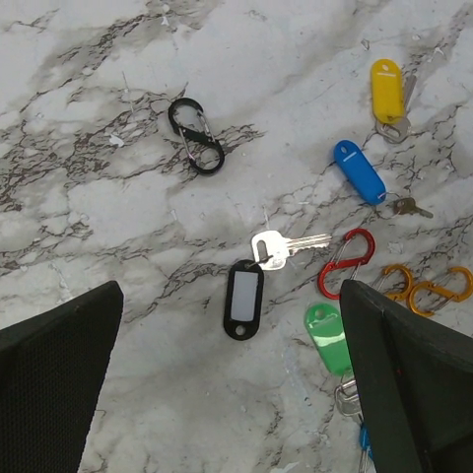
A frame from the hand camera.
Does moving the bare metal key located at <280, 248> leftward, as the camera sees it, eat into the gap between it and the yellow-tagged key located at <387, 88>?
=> no
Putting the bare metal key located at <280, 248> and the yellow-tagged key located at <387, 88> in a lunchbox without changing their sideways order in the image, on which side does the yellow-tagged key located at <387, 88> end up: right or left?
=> right
